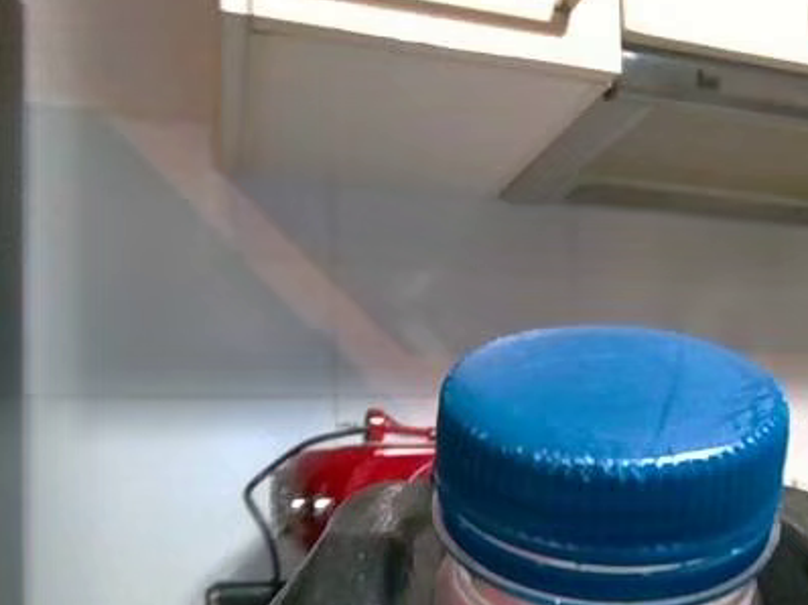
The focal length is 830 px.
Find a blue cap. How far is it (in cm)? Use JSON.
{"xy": [610, 457], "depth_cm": 6.1}
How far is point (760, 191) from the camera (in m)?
0.924
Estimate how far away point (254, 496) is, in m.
0.830
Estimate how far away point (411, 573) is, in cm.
7.1
